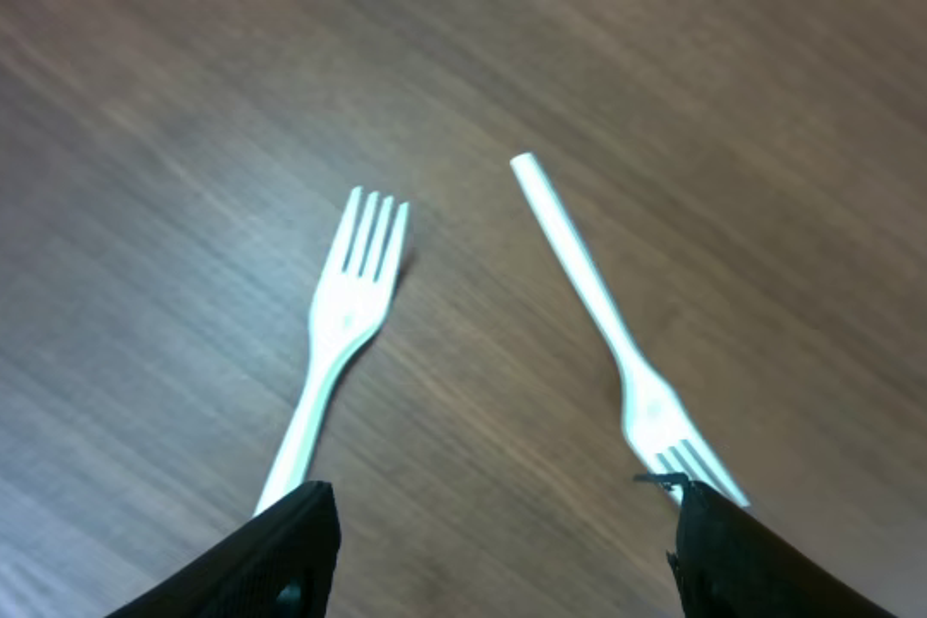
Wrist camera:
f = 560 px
How far to the side of the end effector does the white fork located at (351, 301) lie? Use a full sentence.
Measured sideways from the fingers, the position of the white fork located at (351, 301) is 6.1cm left.
Distance the end effector must still advance to draw even with the white fork located at (351, 301)? Use a full sentence.
Along the gripper's pointing direction, the white fork located at (351, 301) lies ahead of the fingertips by 12.4cm.
